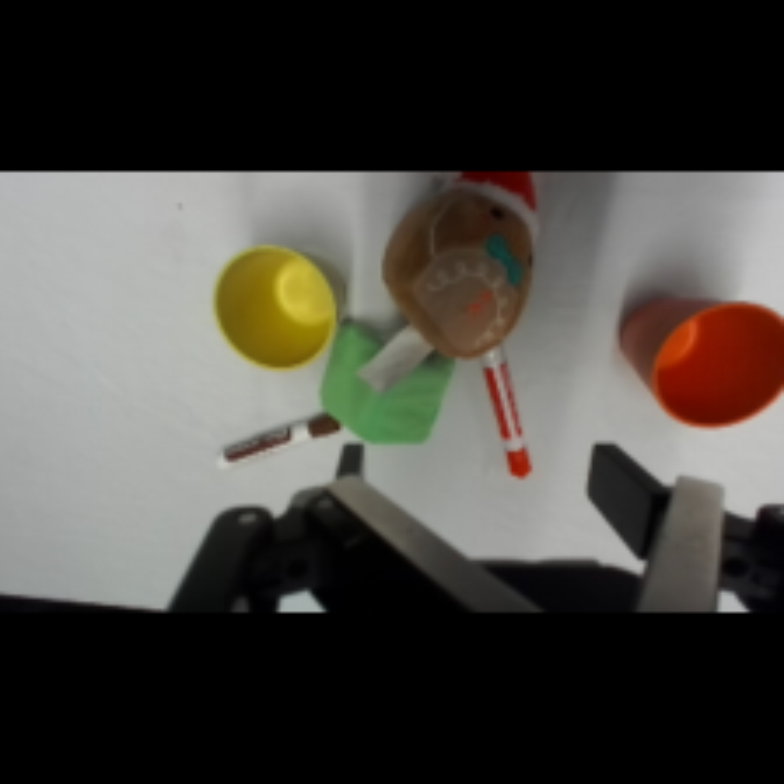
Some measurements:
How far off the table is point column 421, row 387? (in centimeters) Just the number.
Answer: 2.6
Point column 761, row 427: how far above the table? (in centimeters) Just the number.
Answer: 0.0
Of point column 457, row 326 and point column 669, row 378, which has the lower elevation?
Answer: point column 669, row 378
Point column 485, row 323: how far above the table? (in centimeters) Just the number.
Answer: 7.4
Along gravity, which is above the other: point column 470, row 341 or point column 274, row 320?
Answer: point column 470, row 341
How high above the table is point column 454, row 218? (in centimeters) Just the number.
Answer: 6.6
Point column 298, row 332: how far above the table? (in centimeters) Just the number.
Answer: 1.8
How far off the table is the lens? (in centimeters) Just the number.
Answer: 33.4
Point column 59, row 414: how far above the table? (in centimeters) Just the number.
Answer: 0.0
